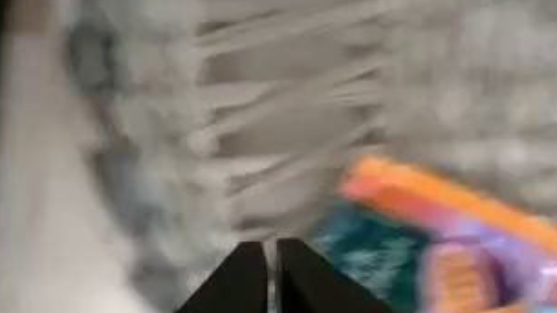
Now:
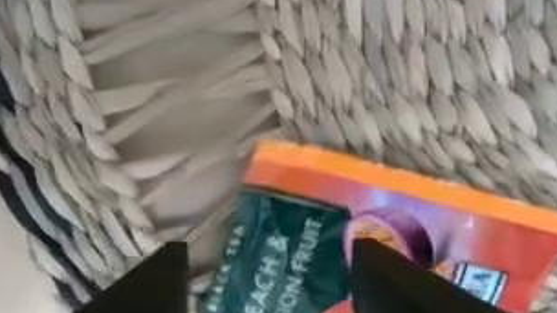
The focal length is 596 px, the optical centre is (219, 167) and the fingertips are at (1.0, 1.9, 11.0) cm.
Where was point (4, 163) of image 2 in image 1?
[99, 142]
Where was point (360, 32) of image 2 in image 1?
[482, 61]
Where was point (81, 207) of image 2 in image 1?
[169, 196]
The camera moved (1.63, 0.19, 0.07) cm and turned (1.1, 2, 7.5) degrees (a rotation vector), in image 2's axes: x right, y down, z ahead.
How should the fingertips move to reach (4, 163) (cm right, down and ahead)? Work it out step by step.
Same point in image 1: (99, 142)
Lens distortion: small
Without the rotation = (99, 142) rotated by (-1.1, -2, -7.5) degrees = (76, 171)
Disparity in x = 76 - 4 = 72 px
Pixels from centre = 76 - 219 = -143 px
Depth = (focal length * move right - pixels from centre * move ahead) / disparity = (596 * 1.63 - (-143) * 0.07) / 72 = (971.48 - (-10.01)) / 72 = 981.49 / 72 = 13.6 cm
Right of the camera = (x - centre x) * depth / focal length = (4 - 219) * 13.6 / 596 = -4.9 cm
Down from the camera = (y - centre y) * depth / focal length = (163 - 167) * 13.6 / 596 = -0.1 cm
Offset = (right, down, depth) - fingertips = (-4.9, -0.1, 13.6) - (1.0, 1.9, 11.0) = (-5.9, -2.0, 2.6) cm
If I closed now, would that point be between the fingertips? no
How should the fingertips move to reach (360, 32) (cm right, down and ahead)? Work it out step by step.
Same point in image 1: (482, 61)
Lens distortion: small
Without the rotation = (482, 61) rotated by (-1.1, -2, -7.5) degrees = (442, 43)
Disparity in x = 442 - 360 = 82 px
Pixels from centre = 442 - 219 = 223 px
Depth = (focal length * move right - pixels from centre * move ahead) / disparity = (596 * 1.63 - 223 * 0.07) / 82 = (971.48 - 15.61) / 82 = 955.87 / 82 = 11.7 cm
Right of the camera = (x - centre x) * depth / focal length = (360 - 219) * 11.7 / 596 = 2.8 cm
Down from the camera = (y - centre y) * depth / focal length = (32 - 167) * 11.7 / 596 = -2.7 cm
Offset = (right, down, depth) - fingertips = (2.8, -2.7, 11.7) - (1.0, 1.9, 11.0) = (1.8, -4.6, 0.7) cm
If I closed now, would that point be between the fingertips? no
